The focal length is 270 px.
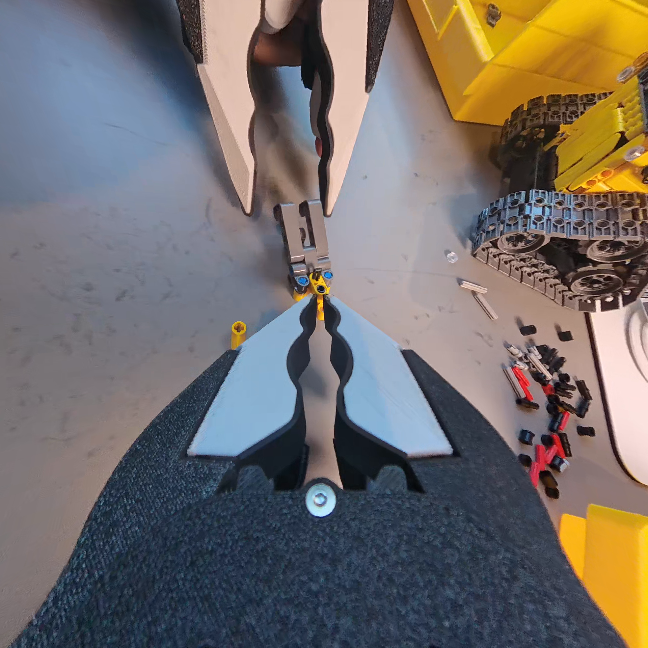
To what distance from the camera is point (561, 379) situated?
8.50 inches

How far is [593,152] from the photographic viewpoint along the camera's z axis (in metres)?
0.183

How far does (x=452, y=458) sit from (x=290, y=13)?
0.218 metres

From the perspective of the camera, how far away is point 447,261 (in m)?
0.213

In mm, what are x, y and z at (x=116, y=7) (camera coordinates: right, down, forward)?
(-136, -208, 179)

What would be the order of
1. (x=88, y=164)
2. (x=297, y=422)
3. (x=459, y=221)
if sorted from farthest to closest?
(x=459, y=221) → (x=88, y=164) → (x=297, y=422)

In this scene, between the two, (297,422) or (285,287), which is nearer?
(297,422)

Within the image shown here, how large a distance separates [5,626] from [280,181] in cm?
24.0

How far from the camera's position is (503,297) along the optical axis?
22.1cm

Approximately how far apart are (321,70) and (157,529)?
194 mm

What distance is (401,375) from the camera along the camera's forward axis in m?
0.085

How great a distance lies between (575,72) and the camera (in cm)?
23.0

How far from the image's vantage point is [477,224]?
22.3 cm

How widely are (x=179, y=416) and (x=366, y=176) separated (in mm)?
208

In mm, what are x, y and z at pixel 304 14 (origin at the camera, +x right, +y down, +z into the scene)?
(-11, -175, 154)

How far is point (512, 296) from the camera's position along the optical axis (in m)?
0.225

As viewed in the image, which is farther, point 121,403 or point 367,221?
point 367,221
